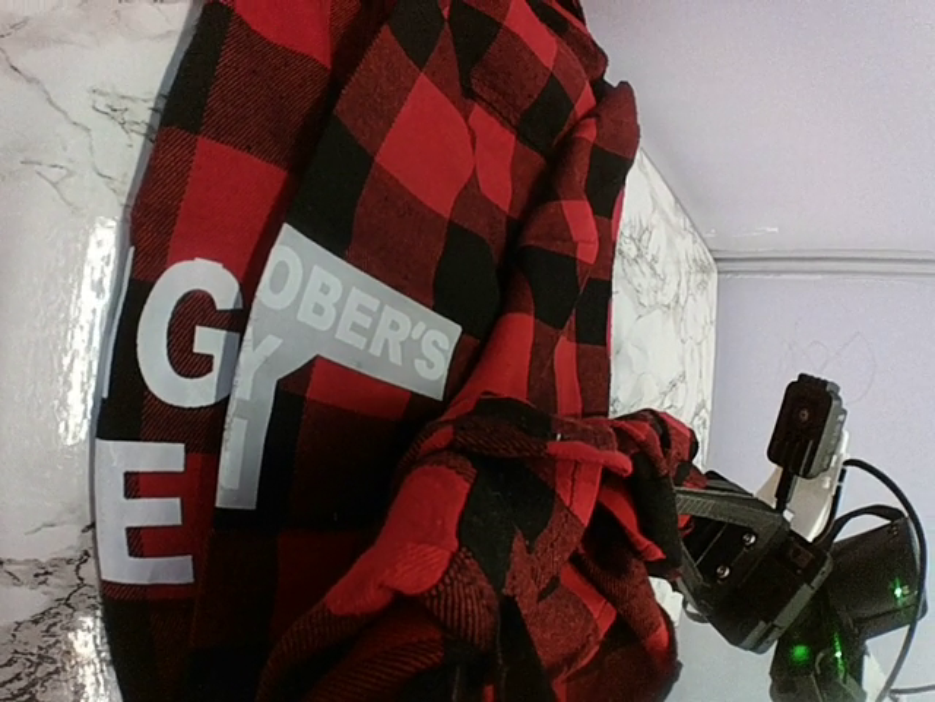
> How much farther forward along the tool axis is the white lettering at [119, 459] than the fingertips, in cm? Digits only.
1.4
> how much do i slide the jaws over and up or down so they're lined up on the plaid shirt at [446, 145]
Measure in cm.
1.2 to the left / 8.8 up
> End effector frame, image vertical: up or down toward the white lettering at [119, 459]?
up
> How far forward until the jaws are level with the plaid shirt at [446, 145], in cm? Digits only.
11.0
> do i go right to grab the white lettering at [119, 459]?
No
